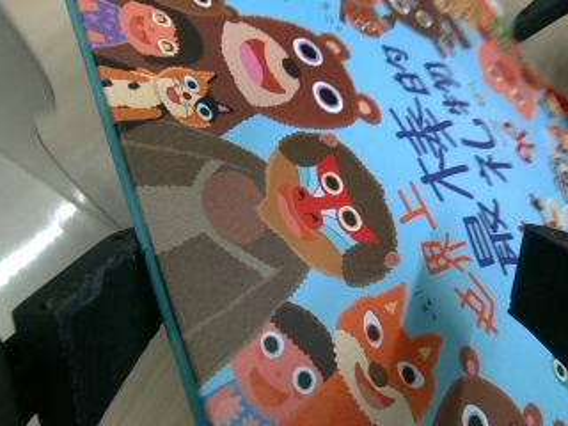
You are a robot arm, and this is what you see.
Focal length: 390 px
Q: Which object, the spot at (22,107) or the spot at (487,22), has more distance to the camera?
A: spot at (487,22)
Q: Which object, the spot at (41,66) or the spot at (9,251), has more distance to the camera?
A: spot at (41,66)
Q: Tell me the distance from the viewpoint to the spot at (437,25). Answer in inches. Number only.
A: 7.7
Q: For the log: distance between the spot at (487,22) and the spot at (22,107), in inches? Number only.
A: 10.4
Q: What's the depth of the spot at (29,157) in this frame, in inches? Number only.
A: 7.3
